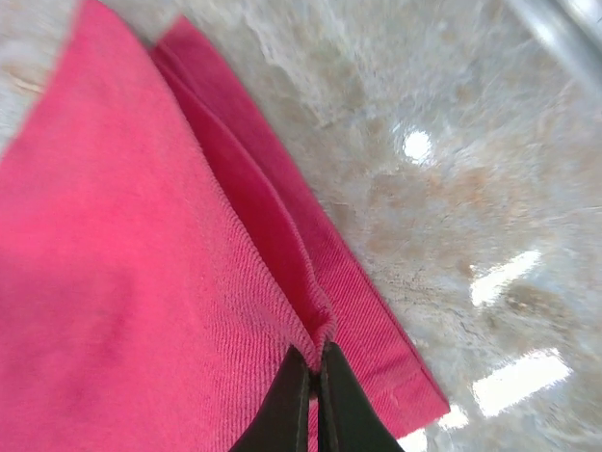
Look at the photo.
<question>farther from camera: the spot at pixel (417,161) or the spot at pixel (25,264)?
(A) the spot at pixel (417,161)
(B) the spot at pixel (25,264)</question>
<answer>B</answer>
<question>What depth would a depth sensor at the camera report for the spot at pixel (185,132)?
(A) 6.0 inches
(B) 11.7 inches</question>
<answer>A</answer>
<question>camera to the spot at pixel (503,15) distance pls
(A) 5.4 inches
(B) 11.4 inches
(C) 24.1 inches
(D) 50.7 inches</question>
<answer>A</answer>
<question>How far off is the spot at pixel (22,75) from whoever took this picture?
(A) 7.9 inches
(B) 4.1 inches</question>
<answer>A</answer>
